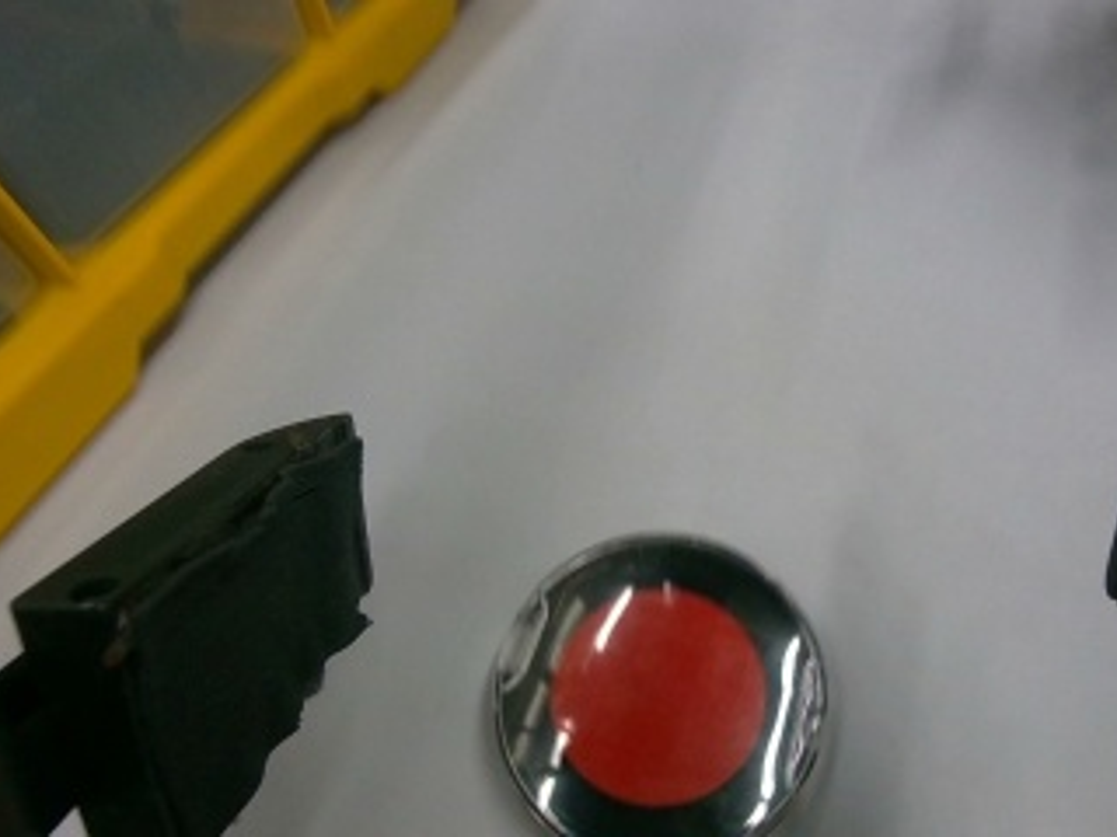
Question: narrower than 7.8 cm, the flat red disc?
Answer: yes

